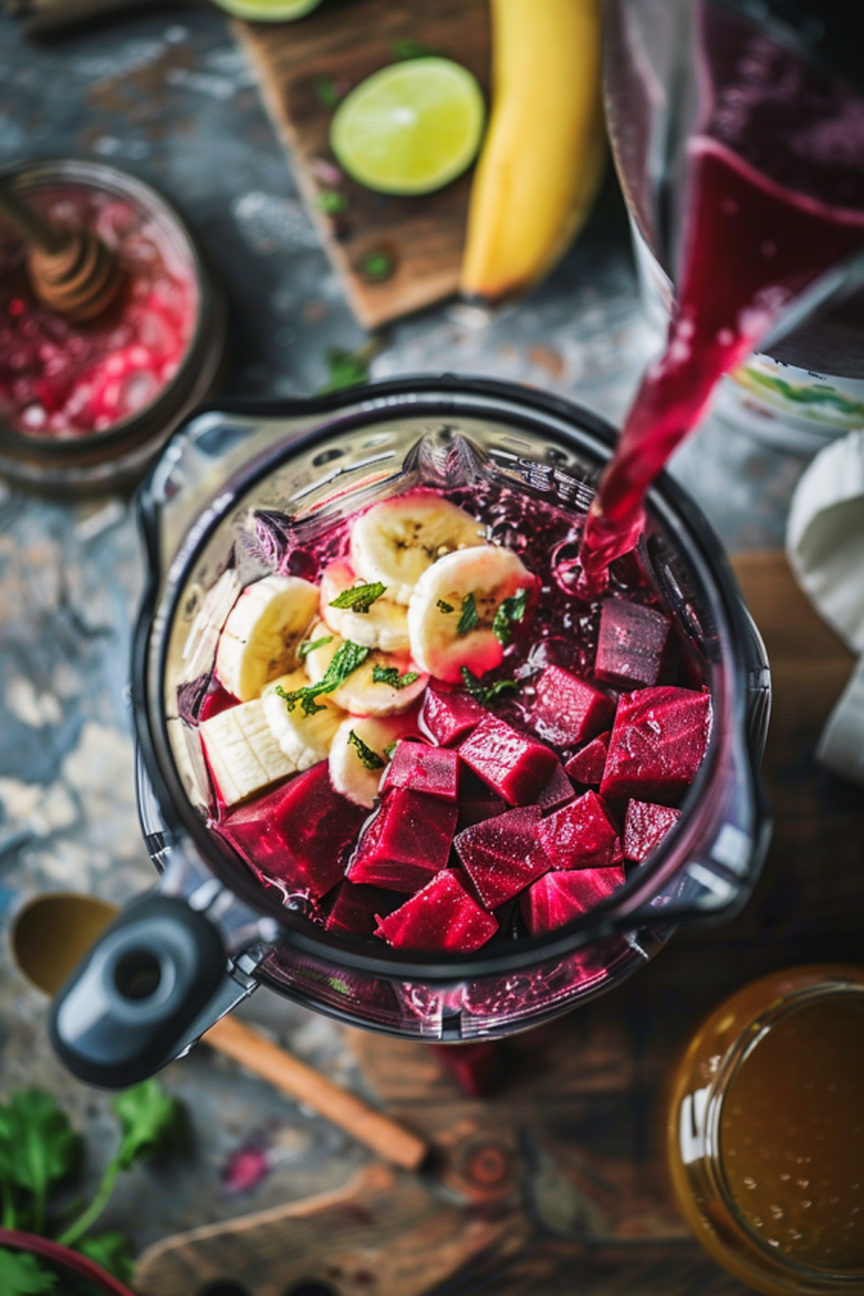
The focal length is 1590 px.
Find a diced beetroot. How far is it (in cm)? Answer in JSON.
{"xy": [297, 833], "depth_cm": 36.7}
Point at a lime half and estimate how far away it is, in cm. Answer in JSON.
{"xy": [410, 126], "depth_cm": 48.3}
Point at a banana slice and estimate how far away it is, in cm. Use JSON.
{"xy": [464, 611], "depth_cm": 38.1}
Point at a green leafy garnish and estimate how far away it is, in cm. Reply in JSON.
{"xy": [329, 680], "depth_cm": 37.7}
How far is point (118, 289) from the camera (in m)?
0.50
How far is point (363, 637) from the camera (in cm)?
38.1
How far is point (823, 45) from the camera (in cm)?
31.9
